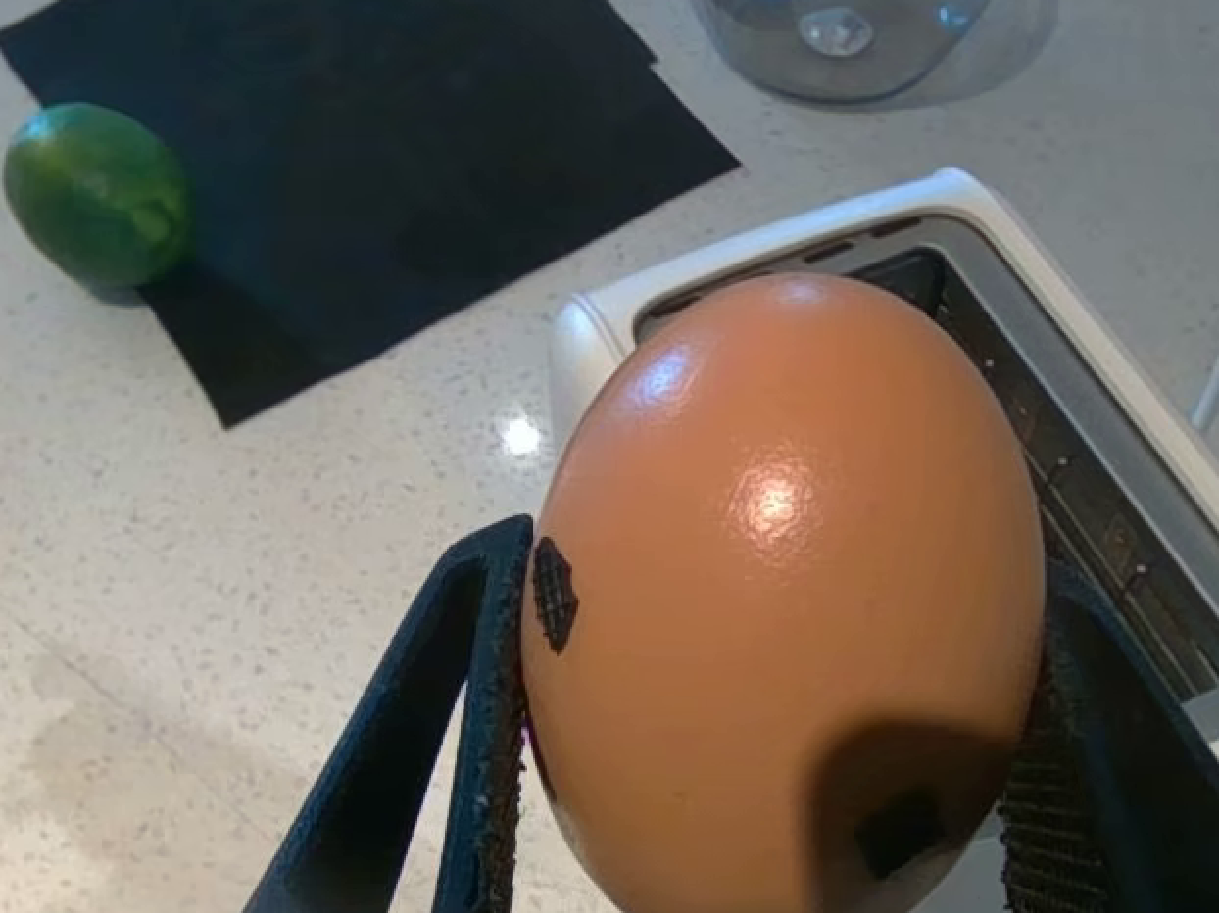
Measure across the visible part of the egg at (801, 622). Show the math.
True size ≈ 3.7 cm
Edge pixels: (525, 593), (1040, 648)
Size in pixels = √((1040 - 525)² + (648 - 593)²) = 518 px
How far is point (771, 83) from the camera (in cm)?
56.2
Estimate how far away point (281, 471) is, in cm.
47.3
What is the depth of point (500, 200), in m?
0.540
